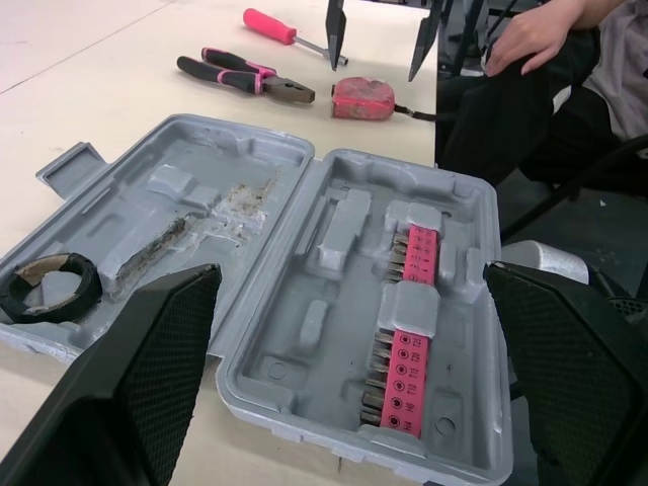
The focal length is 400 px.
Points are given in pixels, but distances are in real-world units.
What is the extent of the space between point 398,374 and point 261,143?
0.198m

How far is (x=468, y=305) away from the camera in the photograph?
0.210 meters

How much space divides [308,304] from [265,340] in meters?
0.030

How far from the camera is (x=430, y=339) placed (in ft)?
0.610

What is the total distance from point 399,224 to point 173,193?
143 mm

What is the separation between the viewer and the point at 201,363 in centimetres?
8.9

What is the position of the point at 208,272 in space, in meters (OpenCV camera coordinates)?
(-0.026, 0.007, 0.091)

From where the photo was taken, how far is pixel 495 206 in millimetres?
260

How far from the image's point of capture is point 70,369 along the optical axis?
0.060 m

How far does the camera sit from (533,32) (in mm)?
683

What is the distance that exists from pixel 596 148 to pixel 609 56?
0.635 feet

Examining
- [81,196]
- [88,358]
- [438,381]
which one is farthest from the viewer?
[81,196]

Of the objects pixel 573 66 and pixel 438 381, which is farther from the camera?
pixel 573 66

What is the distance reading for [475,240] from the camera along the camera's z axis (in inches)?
9.58

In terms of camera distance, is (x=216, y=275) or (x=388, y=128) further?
(x=388, y=128)

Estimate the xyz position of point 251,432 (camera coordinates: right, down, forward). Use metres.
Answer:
(-0.031, 0.080, 0.167)

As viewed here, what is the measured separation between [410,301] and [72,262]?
17.6 cm

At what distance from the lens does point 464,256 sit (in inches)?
9.11

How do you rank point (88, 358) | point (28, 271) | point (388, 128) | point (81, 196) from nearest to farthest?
point (88, 358), point (28, 271), point (81, 196), point (388, 128)

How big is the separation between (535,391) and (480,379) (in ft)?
0.348

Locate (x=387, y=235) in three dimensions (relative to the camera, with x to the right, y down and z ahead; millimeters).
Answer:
(38, -4, 242)

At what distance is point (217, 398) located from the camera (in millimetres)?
177

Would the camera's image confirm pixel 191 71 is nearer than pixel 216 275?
No
